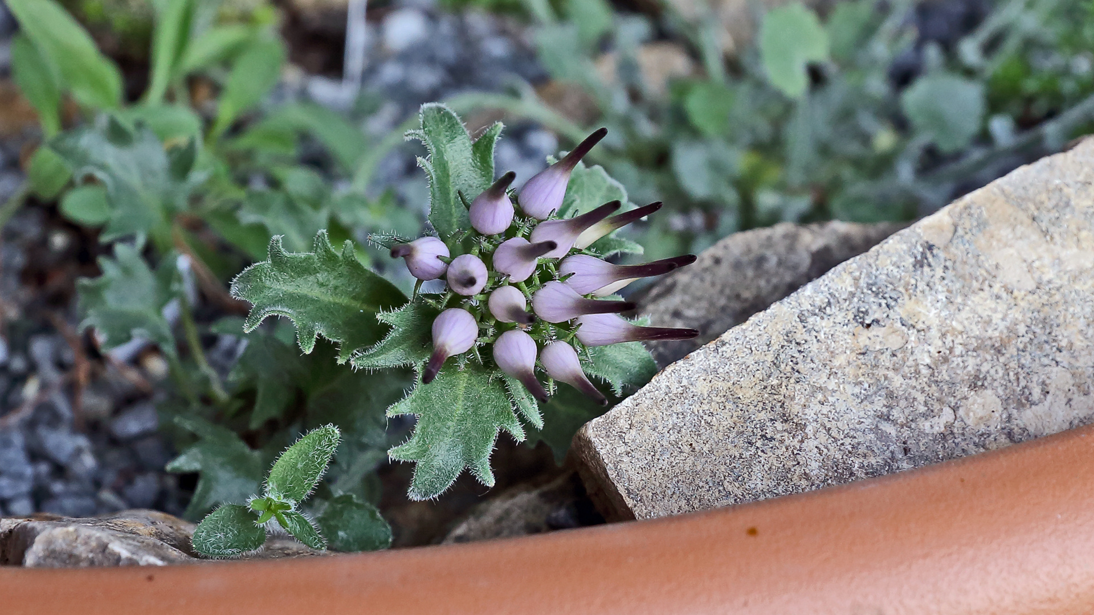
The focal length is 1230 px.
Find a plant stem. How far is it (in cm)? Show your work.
Position in the image: (200, 353)
Opposite edges: (180, 298), (222, 404)
Size in the image = sqrt((222 - 180)**2 + (404 - 298)**2) = 114 px
Physical size ~ 2.0 cm
Distance from the camera = focal length * physical size / size in the image = 1230 * 2.0 / 114 = 21.6 cm
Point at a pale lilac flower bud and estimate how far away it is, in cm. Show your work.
Position in the image: (613, 274)
Opposite edges: (559, 273), (694, 262)
Size in the image = sqrt((694 - 559)**2 + (273 - 262)**2) = 135 px
Physical size ~ 1.7 cm
Distance from the camera = focal length * physical size / size in the image = 1230 * 1.7 / 135 = 15.5 cm
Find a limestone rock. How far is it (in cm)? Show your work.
Position in the image: (748, 277)
Opposite edges: (652, 323), (902, 224)
Size in the image = sqrt((902 - 652)**2 + (323 - 224)**2) = 269 px
Physical size ~ 4.4 cm
Distance from the camera = focal length * physical size / size in the image = 1230 * 4.4 / 269 = 20.1 cm
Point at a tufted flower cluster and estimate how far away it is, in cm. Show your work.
Position in the image: (535, 279)
Opposite edges: (419, 283), (693, 262)
Size in the image = sqrt((693 - 419)**2 + (283 - 262)**2) = 275 px
Physical size ~ 3.5 cm
Distance from the camera = focal length * physical size / size in the image = 1230 * 3.5 / 275 = 15.7 cm
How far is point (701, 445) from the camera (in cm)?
17.5
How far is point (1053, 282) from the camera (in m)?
0.18
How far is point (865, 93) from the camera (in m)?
0.28
